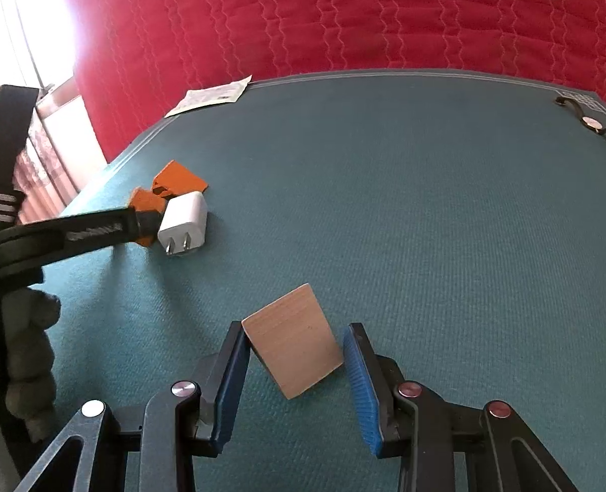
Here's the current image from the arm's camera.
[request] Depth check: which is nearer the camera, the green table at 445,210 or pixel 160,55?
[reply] the green table at 445,210
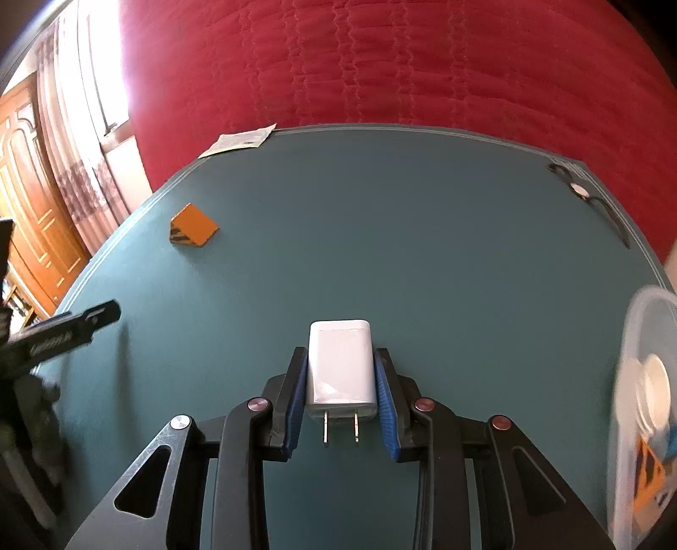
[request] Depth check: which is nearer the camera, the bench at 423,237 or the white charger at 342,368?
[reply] the white charger
